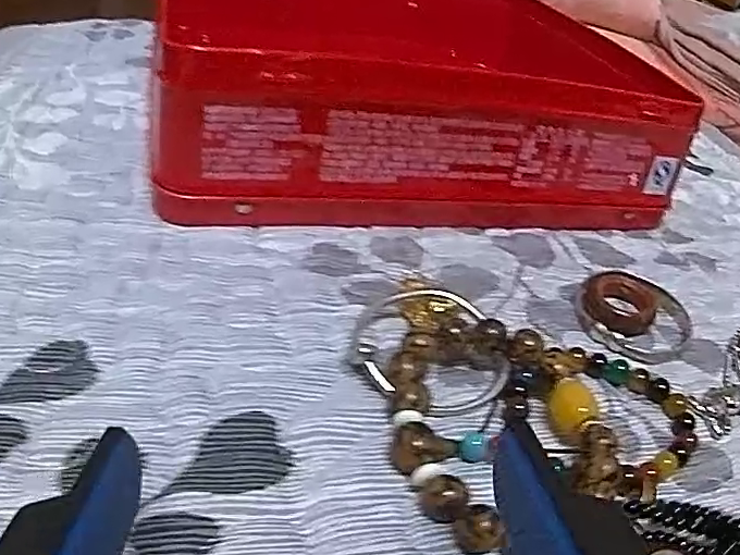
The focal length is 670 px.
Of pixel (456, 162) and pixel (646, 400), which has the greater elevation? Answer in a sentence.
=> It's pixel (456, 162).
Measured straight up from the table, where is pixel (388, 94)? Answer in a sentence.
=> It's 5.5 cm up.
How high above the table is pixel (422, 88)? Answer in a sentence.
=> Its height is 5.8 cm.
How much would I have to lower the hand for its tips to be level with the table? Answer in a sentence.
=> The tips are 3.0 cm up.
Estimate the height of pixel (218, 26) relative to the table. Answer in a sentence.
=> It's 1.8 cm up.
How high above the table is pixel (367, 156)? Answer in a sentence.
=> Its height is 3.0 cm.
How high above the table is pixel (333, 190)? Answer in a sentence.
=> Its height is 1.5 cm.
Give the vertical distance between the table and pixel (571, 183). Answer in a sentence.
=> Its height is 2.2 cm.
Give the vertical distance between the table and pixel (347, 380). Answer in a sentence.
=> It's 0.0 cm up.
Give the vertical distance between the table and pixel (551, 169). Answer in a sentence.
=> Its height is 2.8 cm.
